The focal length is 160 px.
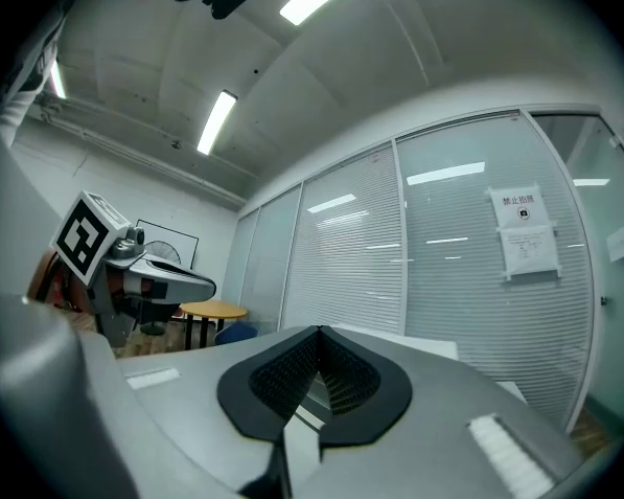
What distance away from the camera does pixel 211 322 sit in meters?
2.836

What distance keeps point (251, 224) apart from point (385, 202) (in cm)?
223.2

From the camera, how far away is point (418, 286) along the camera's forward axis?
711mm

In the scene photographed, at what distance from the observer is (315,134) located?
1.964 m

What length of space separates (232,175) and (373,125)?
318.8cm

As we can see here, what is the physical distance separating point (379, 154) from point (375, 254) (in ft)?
2.798

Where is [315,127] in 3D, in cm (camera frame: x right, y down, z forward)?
(2.7, -188.0, 206.3)

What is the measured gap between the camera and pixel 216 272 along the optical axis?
2.883 m

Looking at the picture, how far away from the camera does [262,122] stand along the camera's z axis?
219.6 cm

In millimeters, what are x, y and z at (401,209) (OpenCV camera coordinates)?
(555, -249, 872)

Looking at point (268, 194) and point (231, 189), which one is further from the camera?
point (231, 189)

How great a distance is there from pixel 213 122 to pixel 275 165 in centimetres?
131.9

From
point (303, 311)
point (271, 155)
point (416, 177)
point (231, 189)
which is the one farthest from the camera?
point (231, 189)

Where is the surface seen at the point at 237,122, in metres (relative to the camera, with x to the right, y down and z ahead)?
(-1.327, -2.209, 2.194)

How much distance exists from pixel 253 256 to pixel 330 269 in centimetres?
140.0

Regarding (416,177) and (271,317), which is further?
(271,317)

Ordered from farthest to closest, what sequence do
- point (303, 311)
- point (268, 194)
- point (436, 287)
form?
1. point (268, 194)
2. point (303, 311)
3. point (436, 287)

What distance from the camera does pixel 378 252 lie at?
92.3 cm

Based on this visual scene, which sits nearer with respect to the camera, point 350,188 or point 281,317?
point 350,188

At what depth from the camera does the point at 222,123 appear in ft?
4.830

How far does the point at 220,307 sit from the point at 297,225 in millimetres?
1375

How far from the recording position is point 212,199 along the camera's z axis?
3.036 meters

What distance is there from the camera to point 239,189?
132.83 inches
